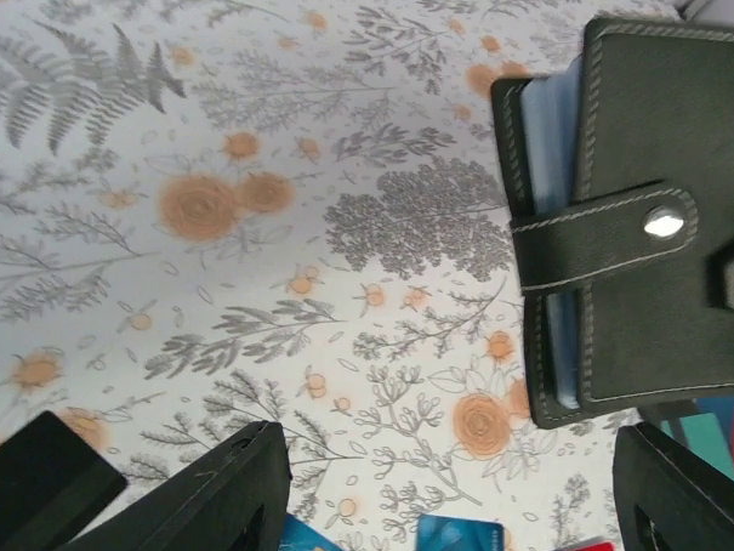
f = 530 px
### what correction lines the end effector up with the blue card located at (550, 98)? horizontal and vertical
right by 26 millimetres and up by 51 millimetres

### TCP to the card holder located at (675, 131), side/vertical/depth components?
right by 60 millimetres, up by 43 millimetres and forward by 73 millimetres

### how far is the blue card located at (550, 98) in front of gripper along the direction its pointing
76 millimetres

